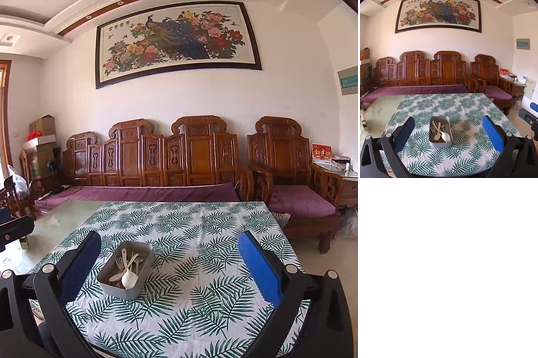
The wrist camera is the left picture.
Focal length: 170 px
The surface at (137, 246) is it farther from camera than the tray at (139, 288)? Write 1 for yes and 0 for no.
1
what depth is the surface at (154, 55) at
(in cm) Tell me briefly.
Seen from the camera, the surface at (154, 55) lies at a depth of 142.4 cm.
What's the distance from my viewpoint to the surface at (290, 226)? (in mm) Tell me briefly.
The estimated depth of the surface at (290, 226) from the camera is 901 mm.
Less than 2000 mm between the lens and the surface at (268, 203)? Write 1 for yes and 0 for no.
1
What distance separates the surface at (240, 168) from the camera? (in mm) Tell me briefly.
The distance between the lens and the surface at (240, 168) is 1273 mm.
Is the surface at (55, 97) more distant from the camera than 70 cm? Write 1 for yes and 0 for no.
1
